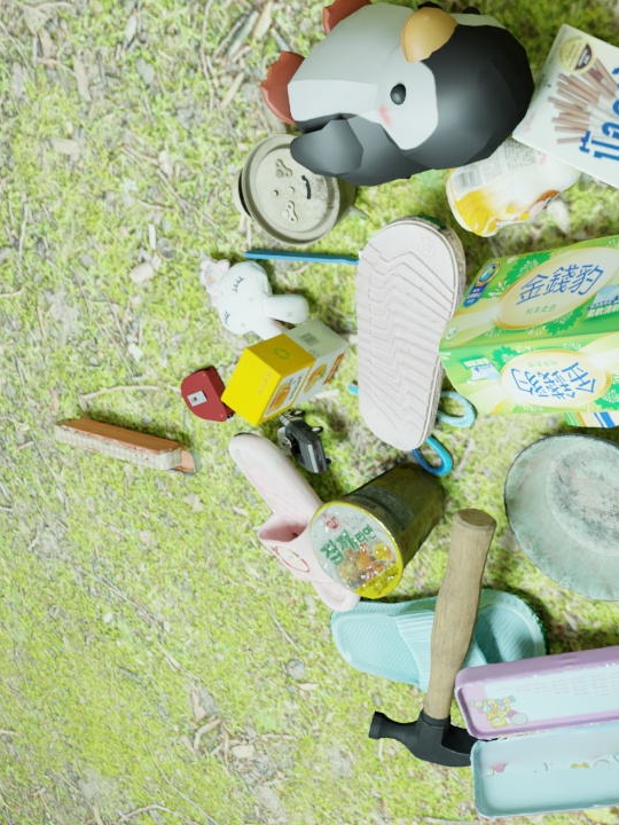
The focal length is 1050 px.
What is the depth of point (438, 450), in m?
0.962
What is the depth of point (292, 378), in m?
0.924
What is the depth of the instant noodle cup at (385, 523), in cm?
96.9
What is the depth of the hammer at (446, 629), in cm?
96.1
